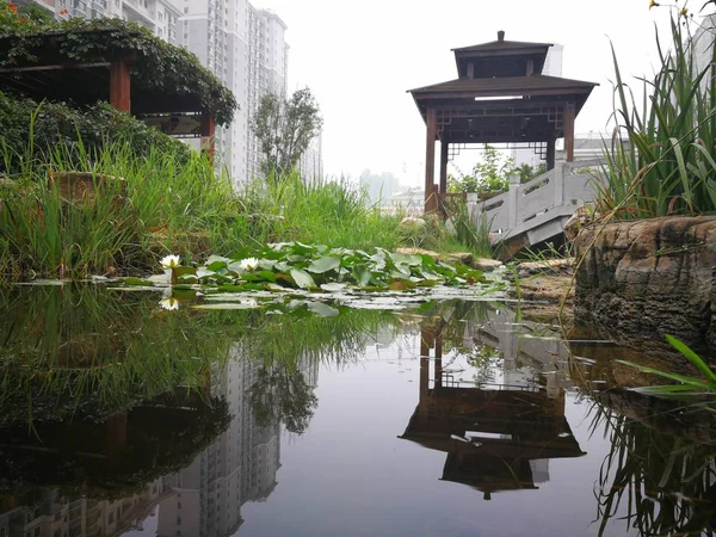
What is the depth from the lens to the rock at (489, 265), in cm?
651.6
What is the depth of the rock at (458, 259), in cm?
618.8
